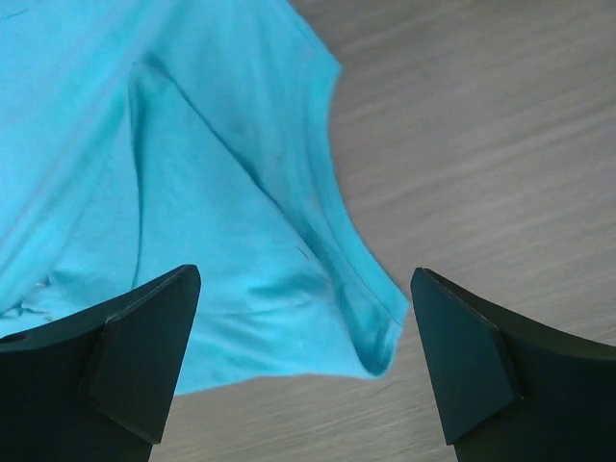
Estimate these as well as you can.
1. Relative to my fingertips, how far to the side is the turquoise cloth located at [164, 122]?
Around 3.4 inches left.
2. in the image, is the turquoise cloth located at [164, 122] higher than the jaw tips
Yes.
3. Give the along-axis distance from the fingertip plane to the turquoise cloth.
Estimated 4.5 inches.
